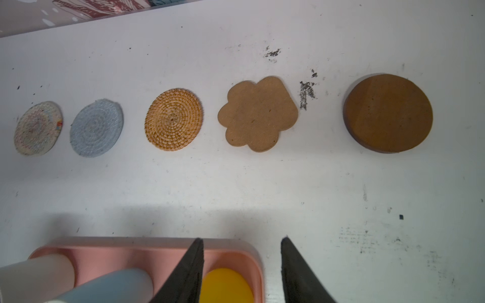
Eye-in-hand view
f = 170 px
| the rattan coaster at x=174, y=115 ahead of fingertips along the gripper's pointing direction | 22.9 centimetres. |
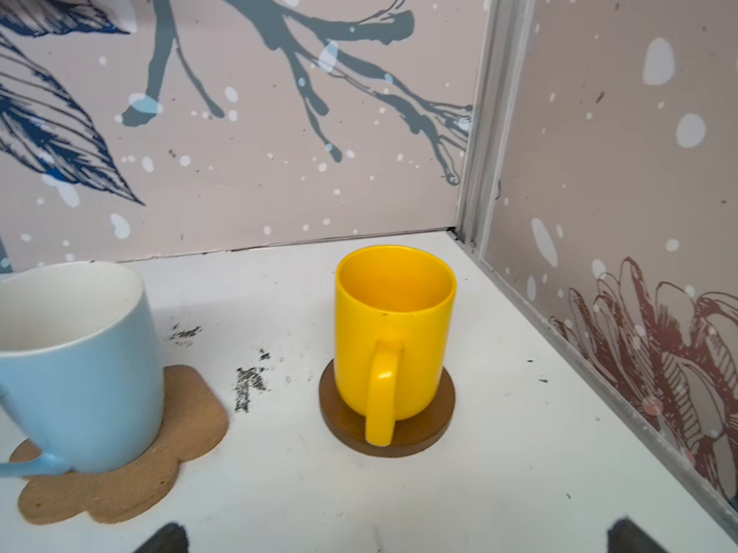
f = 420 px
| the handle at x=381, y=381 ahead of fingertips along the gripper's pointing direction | 12.6 centimetres. |
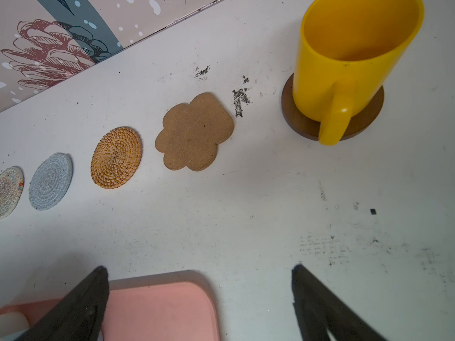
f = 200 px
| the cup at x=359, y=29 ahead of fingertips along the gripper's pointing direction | 16.7 centimetres. |
